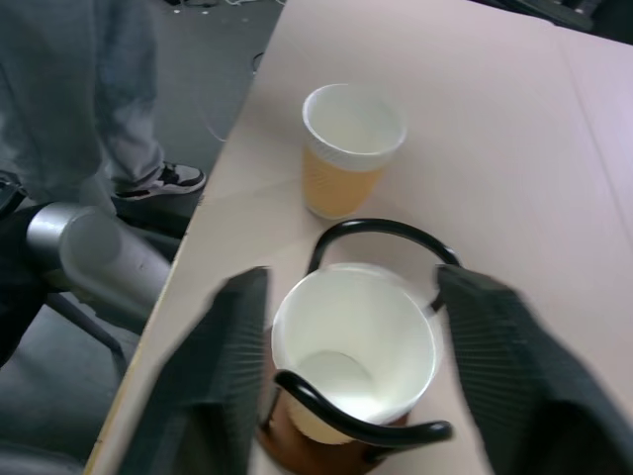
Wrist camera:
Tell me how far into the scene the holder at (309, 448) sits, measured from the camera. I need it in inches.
approx. 8.8 in
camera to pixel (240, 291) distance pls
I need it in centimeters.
approx. 8.3 cm
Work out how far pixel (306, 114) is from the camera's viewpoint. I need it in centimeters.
approx. 25.9 cm
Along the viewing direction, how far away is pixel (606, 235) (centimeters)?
approx. 37.6 cm
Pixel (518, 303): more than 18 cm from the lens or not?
no
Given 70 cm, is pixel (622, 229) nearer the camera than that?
yes
